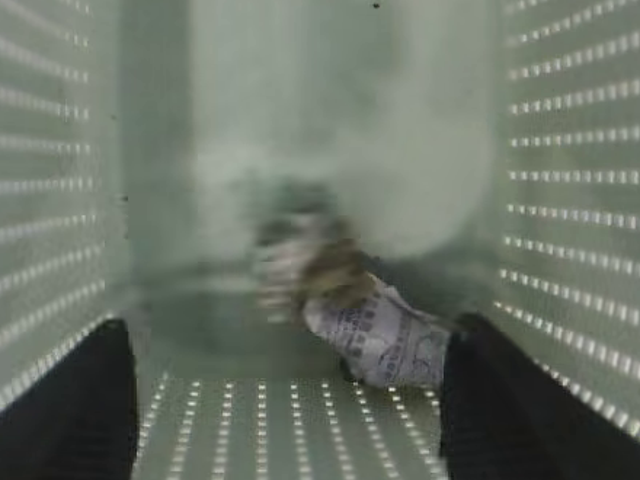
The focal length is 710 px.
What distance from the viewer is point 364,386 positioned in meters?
0.225

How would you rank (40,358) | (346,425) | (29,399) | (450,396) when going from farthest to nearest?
1. (346,425)
2. (40,358)
3. (450,396)
4. (29,399)

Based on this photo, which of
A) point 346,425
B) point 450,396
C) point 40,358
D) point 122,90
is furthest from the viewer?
point 122,90

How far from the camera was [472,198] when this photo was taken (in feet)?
0.777

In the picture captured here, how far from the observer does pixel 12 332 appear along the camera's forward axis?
16.0cm

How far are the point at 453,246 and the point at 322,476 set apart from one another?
9.3cm

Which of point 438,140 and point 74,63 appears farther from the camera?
point 438,140

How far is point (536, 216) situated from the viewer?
0.219 metres

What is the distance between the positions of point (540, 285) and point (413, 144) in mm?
59

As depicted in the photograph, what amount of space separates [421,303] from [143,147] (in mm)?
104

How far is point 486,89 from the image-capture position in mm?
234

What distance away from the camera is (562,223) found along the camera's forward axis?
0.204 m

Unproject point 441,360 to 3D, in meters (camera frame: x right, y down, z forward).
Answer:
(0.036, 0.036, 0.219)

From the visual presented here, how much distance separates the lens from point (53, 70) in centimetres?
19.4

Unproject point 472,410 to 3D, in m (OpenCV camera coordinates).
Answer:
(0.022, 0.025, 0.107)

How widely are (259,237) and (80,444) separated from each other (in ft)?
0.466

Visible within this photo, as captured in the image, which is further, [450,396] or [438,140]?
[438,140]

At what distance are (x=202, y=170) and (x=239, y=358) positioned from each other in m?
0.061

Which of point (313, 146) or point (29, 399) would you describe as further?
point (313, 146)

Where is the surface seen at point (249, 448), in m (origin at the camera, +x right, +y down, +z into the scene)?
(-0.018, 0.054, 0.189)

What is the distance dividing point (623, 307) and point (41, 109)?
0.155m

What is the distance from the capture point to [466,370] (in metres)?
0.108

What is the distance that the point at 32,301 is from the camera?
174 millimetres
